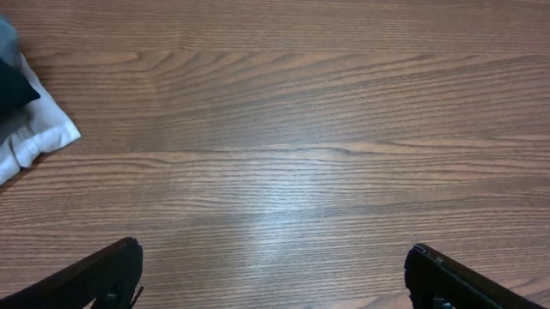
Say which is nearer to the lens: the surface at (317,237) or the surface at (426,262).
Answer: The surface at (426,262)
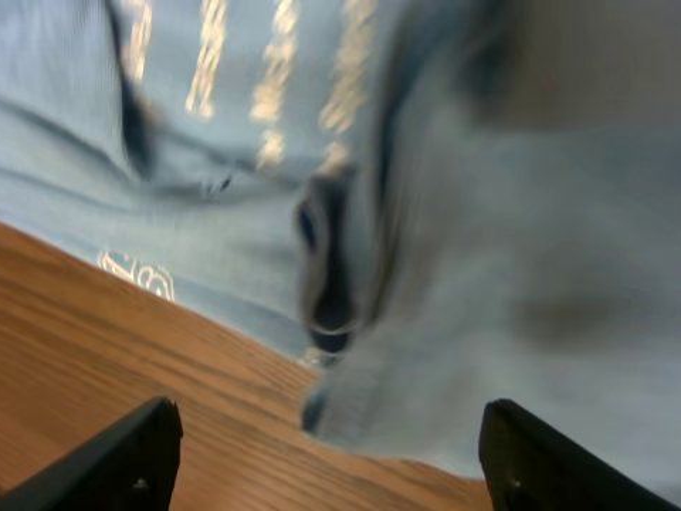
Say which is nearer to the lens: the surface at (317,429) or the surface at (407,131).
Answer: The surface at (407,131)
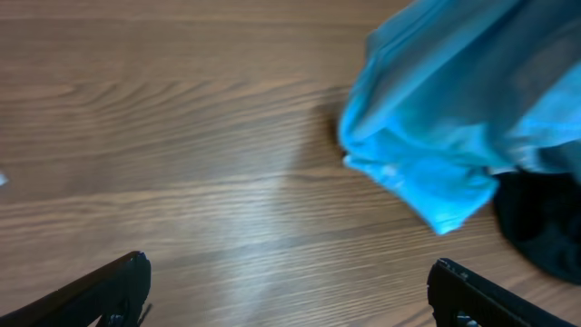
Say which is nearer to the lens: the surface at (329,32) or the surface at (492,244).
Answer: The surface at (492,244)
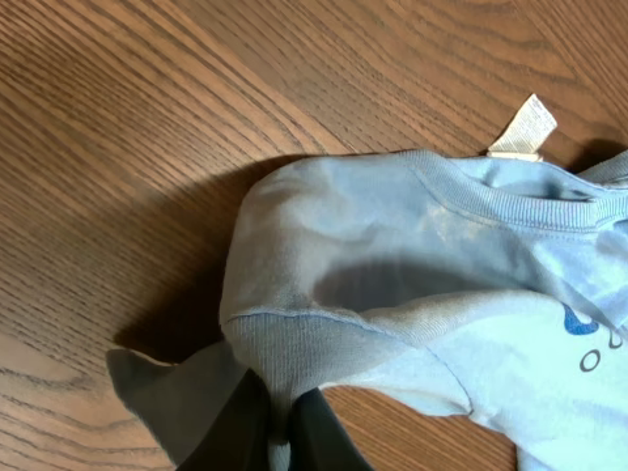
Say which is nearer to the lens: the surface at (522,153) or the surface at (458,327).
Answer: The surface at (458,327)
